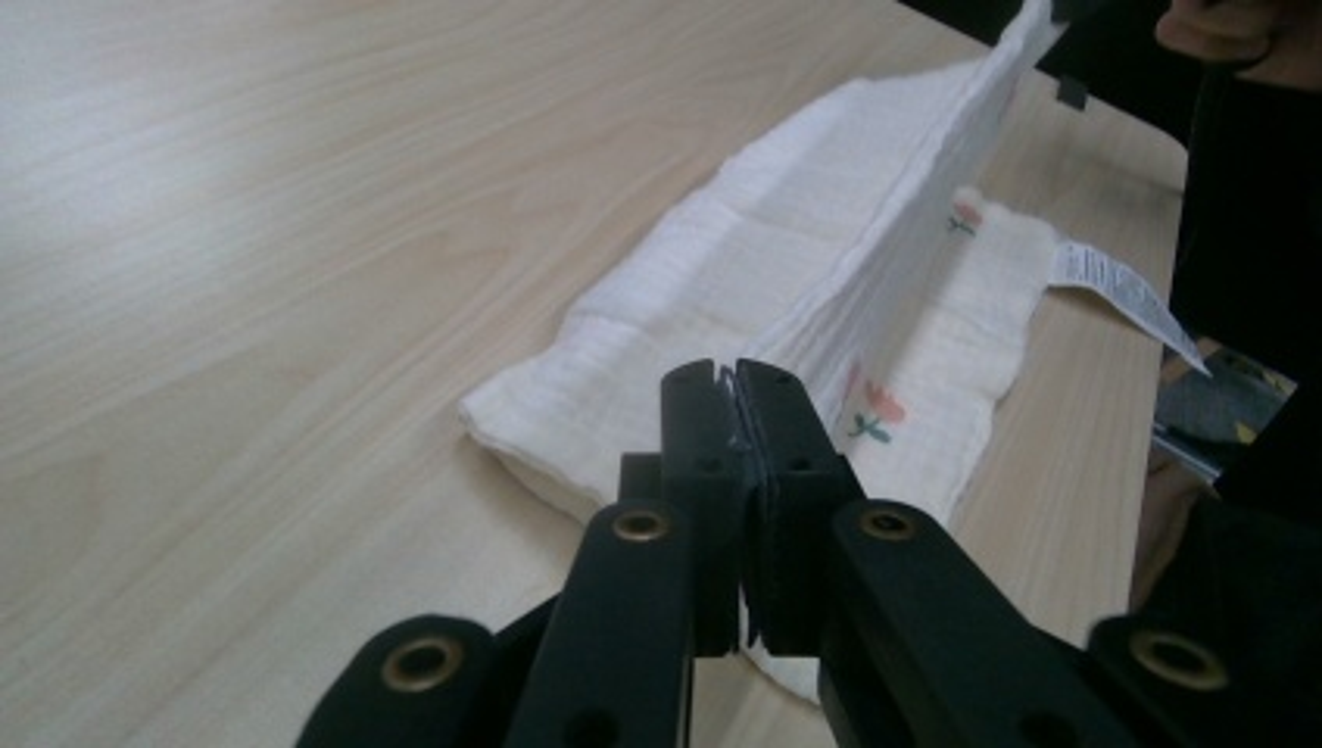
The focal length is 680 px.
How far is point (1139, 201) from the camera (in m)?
0.395
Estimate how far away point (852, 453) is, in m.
0.227
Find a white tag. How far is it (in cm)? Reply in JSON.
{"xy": [1086, 269], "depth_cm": 31.7}
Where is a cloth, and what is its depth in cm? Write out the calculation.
Pixel: (921, 303)
Edge pixels: (718, 175), (975, 456)
Size in the image = sqrt((975 - 718)^2 + (456 - 175)^2) = 381 px
Real size ≈ 15.7 cm
Depth = focal length * real size / size in the image = 680 * 15.7 / 381 = 28.0 cm
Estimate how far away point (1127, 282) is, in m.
0.321
